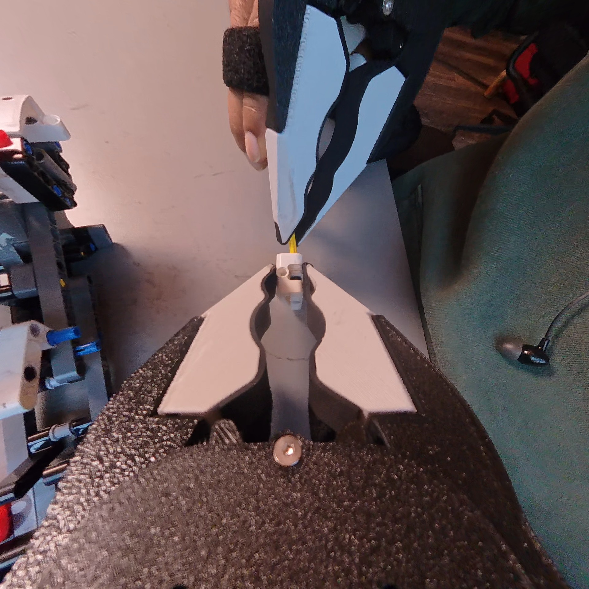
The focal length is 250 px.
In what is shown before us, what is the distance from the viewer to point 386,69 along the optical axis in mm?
116

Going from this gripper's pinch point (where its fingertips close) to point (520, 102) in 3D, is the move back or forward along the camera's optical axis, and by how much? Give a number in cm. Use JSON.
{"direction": "forward", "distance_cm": 153.0}

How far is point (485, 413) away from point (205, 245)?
0.674ft

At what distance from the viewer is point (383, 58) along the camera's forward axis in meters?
0.119

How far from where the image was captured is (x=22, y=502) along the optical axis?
0.109 m

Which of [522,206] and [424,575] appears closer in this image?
[424,575]

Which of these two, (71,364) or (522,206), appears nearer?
(71,364)

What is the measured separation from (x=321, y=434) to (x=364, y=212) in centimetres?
17.7

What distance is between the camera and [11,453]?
0.110 m

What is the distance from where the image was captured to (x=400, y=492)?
0.046m

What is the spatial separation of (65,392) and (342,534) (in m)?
0.159

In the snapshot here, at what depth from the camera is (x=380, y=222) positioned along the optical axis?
218 millimetres

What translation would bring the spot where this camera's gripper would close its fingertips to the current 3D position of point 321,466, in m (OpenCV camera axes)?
(0.005, 0.049, -0.103)

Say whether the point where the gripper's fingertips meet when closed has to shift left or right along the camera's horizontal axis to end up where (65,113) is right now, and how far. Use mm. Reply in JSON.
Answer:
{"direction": "left", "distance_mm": 176}

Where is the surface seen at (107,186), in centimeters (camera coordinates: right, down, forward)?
(-13.4, -7.7, 17.7)

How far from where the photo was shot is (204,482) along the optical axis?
0.155 ft

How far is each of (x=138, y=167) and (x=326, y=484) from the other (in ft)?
0.754

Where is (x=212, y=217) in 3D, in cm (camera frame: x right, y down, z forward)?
(-6.2, -5.8, 18.6)

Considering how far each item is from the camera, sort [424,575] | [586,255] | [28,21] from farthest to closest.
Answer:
1. [28,21]
2. [586,255]
3. [424,575]

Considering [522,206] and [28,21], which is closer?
[522,206]

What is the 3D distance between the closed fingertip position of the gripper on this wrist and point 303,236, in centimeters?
2.5

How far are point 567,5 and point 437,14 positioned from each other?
23.1cm

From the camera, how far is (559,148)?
0.143 metres

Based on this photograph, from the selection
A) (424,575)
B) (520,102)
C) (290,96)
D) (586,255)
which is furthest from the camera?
(520,102)

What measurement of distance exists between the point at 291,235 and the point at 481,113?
2286 millimetres

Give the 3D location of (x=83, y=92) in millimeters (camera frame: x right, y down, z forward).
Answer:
(-171, -164, 201)

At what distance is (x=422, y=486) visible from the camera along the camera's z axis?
4.7 centimetres
